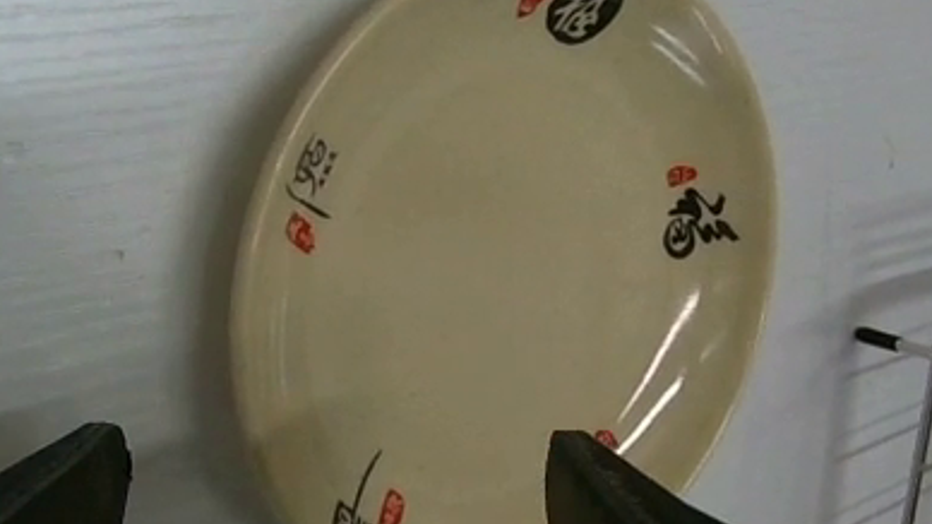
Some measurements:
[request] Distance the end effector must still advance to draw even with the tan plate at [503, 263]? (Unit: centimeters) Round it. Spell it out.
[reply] Seven centimetres.
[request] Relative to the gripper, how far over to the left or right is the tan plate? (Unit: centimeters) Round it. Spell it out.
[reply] Four centimetres right.
